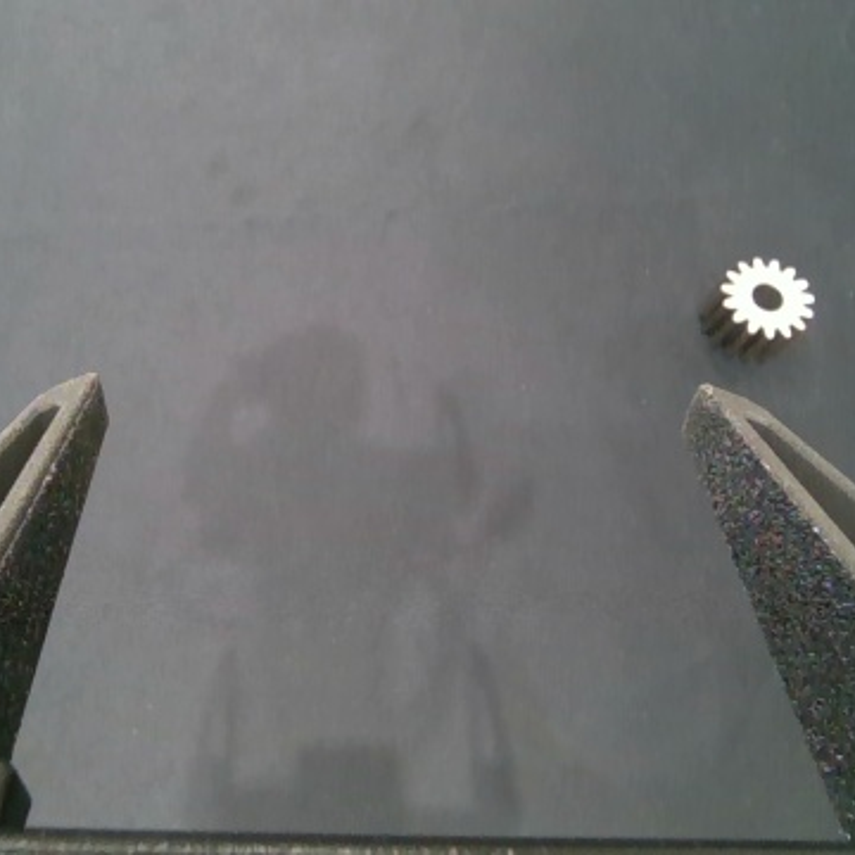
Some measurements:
> Compared to 0.09 meters, is the gear at (756, 312) wider?
No.
